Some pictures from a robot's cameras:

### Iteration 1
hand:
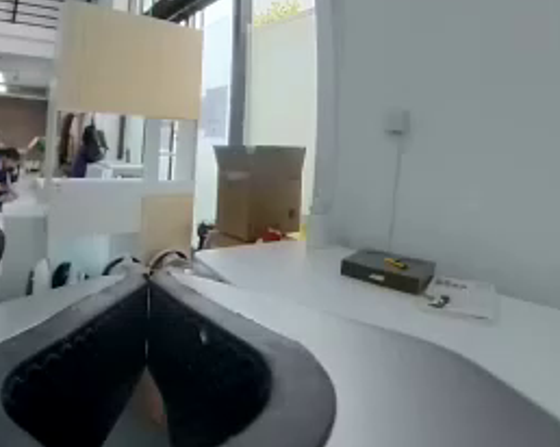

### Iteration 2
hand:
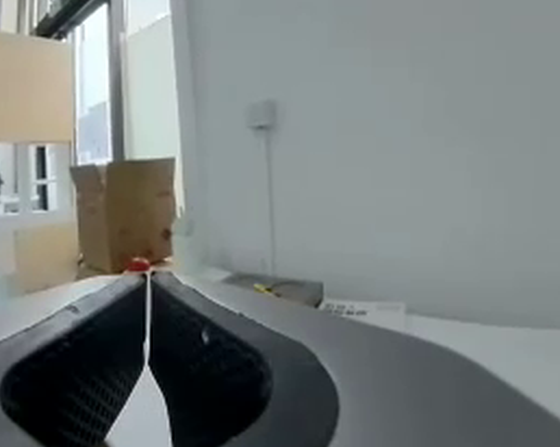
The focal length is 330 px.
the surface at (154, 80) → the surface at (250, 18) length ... 3.3 feet
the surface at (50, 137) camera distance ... 5.0 feet
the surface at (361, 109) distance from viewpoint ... 2.9 feet
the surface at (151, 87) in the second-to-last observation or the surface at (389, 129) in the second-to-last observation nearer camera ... the surface at (389, 129) in the second-to-last observation
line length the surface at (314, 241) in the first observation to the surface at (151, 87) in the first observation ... 4.3 feet
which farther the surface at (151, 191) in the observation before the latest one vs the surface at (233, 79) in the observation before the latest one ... the surface at (233, 79) in the observation before the latest one
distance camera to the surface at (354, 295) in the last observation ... 3.2 feet
